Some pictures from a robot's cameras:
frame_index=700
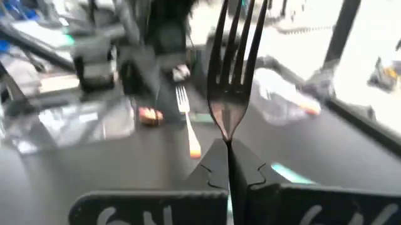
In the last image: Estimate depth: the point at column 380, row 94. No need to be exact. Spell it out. one hundred ninety-five centimetres
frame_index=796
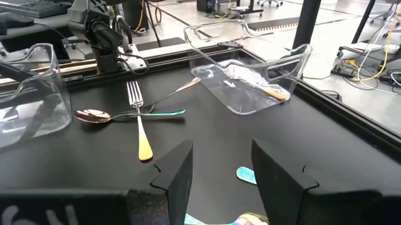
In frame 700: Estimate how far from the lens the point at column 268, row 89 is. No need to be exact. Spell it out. fifty-four centimetres
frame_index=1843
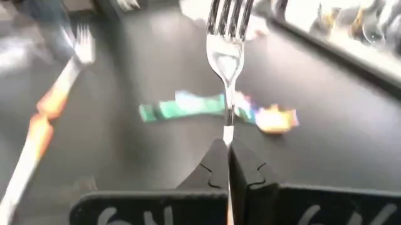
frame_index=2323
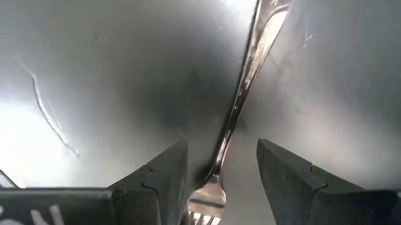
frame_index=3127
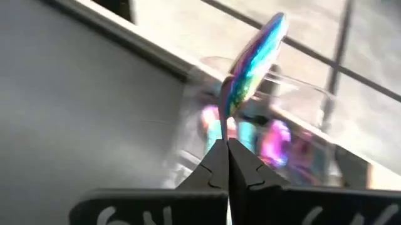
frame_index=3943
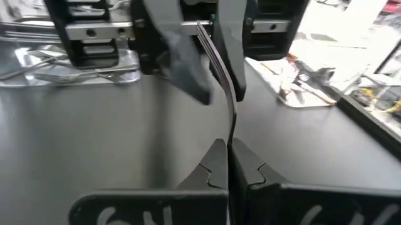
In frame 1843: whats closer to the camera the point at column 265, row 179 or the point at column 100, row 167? the point at column 265, row 179
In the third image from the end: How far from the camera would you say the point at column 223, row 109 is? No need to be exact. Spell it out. twelve centimetres
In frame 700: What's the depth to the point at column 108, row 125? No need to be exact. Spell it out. forty-five centimetres
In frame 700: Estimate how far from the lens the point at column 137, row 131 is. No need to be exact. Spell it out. forty-four centimetres
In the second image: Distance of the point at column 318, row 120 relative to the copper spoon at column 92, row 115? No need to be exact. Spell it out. forty-one centimetres
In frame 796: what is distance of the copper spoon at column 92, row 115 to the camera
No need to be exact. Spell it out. thirty-seven centimetres
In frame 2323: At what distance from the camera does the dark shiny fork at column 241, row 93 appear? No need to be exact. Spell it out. twelve centimetres
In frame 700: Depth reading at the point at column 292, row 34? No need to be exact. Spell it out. three hundred thirty-nine centimetres
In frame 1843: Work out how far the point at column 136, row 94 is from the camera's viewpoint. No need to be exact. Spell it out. thirty-four centimetres
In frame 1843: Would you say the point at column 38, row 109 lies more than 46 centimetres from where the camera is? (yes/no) no
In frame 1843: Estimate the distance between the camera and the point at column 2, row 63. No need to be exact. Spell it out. thirty-nine centimetres
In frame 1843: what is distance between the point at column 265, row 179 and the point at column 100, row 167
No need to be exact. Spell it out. twenty-five centimetres
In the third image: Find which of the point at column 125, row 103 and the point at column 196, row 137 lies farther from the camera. the point at column 125, row 103
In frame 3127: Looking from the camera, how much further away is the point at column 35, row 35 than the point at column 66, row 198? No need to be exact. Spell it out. nine centimetres
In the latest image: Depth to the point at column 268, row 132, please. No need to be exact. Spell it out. thirty-five centimetres
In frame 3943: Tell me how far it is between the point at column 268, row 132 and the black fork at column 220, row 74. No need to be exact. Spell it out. twenty-seven centimetres
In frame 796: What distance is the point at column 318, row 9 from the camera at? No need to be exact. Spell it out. one hundred seventy-two centimetres
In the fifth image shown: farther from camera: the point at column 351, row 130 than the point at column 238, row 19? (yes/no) no
